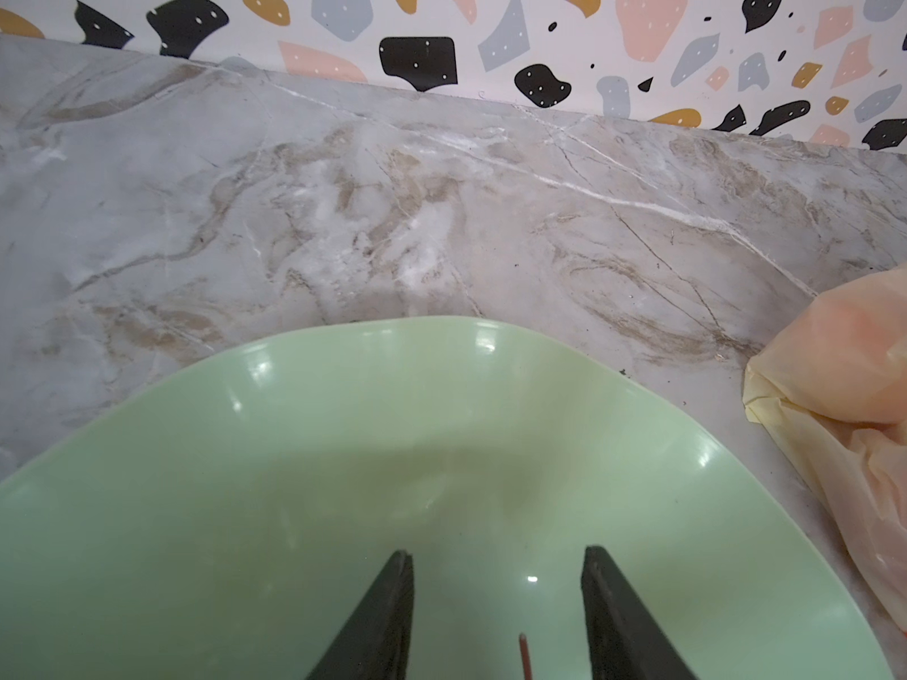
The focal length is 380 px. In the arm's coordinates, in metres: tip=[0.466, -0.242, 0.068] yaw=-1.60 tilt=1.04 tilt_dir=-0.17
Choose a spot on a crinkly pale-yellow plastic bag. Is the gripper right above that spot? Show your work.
Crinkly pale-yellow plastic bag: pixel (898, 388)
Spot straight below the gripper: (470, 580)
Gap right in the image ≈ 0.169 m
Gap up in the image ≈ 0.064 m
Image right, in the arm's axes = (cos(yaw), sin(yaw)) = (cos(-1.60), sin(-1.60)) = (-0.029, -1.000)
Image up, in the arm's axes = (-sin(yaw), cos(yaw)) = (1.000, -0.029)
Move = gap right × image right + gap up × image up = 0.169 × (-0.029, -1.000) + 0.064 × (1.000, -0.029) = (0.059, -0.171) m
Goal = tip + move = (0.466, -0.242) + (0.059, -0.171) = (0.525, -0.413) m
Distance to move = √(0.059² + (-0.171)²) = 0.181 m
Lined up (within 0.02 m)? 0.181 ≥ 0.02, so no
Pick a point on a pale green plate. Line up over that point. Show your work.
Pale green plate: pixel (187, 544)
Spot straight below the gripper: (470, 580)
Gap right in the image ≈ -0.076 m
Gap up in the image ≈ 0.006 m
Image right, in the arm's axes = (cos(yaw), sin(yaw)) = (cos(-1.60), sin(-1.60)) = (-0.029, -1.000)
Image up, in the arm's axes = (-sin(yaw), cos(yaw)) = (1.000, -0.029)
Move = gap right × image right + gap up × image up = -0.076 × (-0.029, -1.000) + 0.006 × (1.000, -0.029) = (0.008, 0.076) m
Goal = tip + move = (0.466, -0.242) + (0.008, 0.076) = (0.474, -0.166) m
Distance to move = √(0.008² + 0.076²) = 0.076 m
Lined up before moving (within 0.02 m)? 0.076 ≥ 0.02, so no
